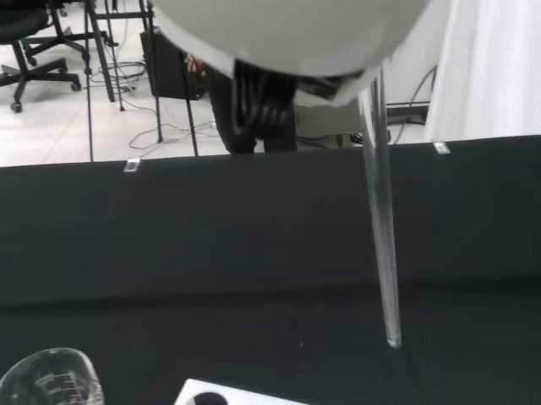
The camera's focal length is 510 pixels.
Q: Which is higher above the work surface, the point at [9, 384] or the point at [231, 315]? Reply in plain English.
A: The point at [9, 384] is higher.
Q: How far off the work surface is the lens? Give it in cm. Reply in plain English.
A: It's 39.6 centimeters up.
